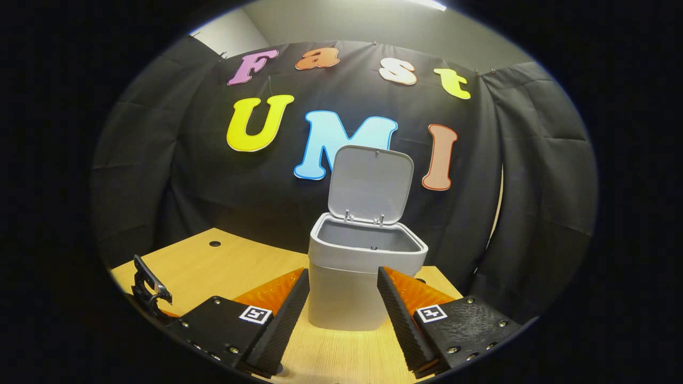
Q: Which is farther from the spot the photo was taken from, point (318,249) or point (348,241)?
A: Point (348,241)
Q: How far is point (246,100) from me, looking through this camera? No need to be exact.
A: 56cm
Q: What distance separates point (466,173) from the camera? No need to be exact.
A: 58cm
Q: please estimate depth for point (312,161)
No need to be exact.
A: 57cm
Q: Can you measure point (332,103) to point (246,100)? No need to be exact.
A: 40cm
